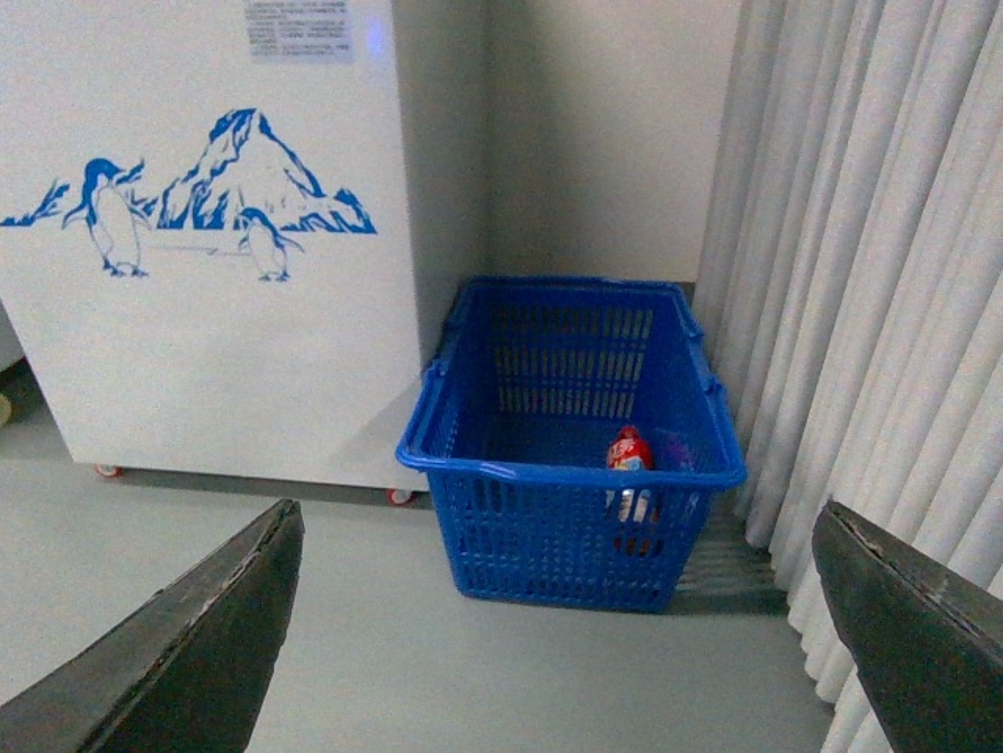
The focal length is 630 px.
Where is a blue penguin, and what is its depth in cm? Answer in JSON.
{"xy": [110, 215], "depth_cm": 67.2}
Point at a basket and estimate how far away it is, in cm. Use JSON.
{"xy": [552, 361], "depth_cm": 98.6}
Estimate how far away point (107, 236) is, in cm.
68.4
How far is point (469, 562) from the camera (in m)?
0.737
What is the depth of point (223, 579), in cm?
7.9
